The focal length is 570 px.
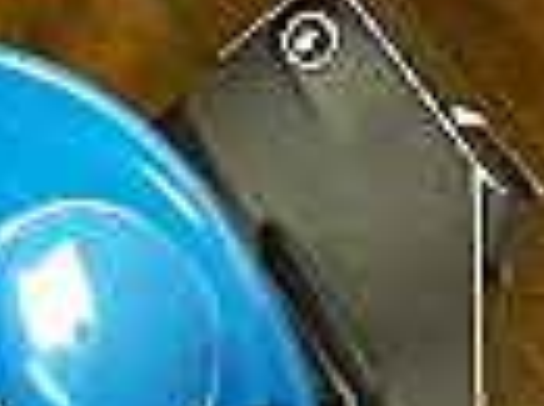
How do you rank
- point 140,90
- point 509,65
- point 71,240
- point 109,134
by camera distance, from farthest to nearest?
1. point 140,90
2. point 509,65
3. point 71,240
4. point 109,134

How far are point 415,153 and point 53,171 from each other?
0.448 m

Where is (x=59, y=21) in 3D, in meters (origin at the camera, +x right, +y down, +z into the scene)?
(-0.404, -0.347, 1.024)

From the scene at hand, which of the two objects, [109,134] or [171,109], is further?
[171,109]

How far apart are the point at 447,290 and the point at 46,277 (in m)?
0.458

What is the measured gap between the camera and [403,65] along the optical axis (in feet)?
1.776

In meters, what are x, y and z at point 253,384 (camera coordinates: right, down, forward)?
(-0.005, 0.043, 0.137)

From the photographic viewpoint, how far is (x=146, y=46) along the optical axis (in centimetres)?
96.9

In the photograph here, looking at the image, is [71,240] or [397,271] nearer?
[71,240]

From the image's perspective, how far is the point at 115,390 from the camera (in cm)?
16.6

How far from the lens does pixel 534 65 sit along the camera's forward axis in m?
0.761

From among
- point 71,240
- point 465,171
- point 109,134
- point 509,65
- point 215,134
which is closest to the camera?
point 109,134

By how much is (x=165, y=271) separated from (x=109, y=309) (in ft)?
0.077

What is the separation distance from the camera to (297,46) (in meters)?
0.576

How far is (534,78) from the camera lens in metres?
0.765

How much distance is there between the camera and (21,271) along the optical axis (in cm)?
16.8

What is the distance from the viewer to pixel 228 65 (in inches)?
24.48

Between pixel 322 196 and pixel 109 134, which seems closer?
pixel 109 134

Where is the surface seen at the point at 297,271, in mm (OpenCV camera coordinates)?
(25, 72, 608)

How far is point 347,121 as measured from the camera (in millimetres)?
574

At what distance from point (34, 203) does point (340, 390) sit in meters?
0.491

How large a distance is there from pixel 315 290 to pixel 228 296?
47.6 centimetres

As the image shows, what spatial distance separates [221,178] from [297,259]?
5.57 inches
